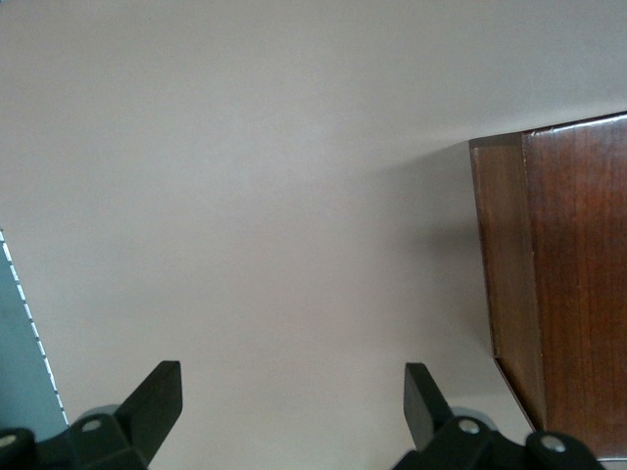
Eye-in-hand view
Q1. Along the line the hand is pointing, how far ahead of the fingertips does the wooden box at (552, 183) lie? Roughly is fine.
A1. about 7 inches

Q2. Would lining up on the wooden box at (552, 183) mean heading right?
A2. yes

